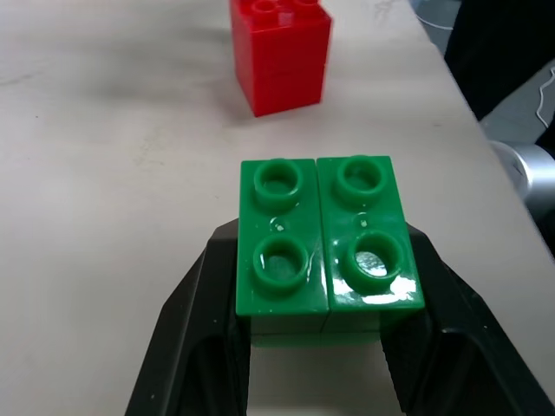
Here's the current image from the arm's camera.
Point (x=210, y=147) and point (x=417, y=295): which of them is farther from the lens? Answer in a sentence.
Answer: As for point (x=210, y=147) and point (x=417, y=295), the farther away is point (x=210, y=147).
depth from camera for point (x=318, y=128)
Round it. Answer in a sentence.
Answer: The distance from the camera to point (x=318, y=128) is 0.14 m.
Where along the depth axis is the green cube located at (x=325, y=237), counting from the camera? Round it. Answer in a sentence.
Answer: The picture puts the green cube located at (x=325, y=237) at a depth of 0.07 m.
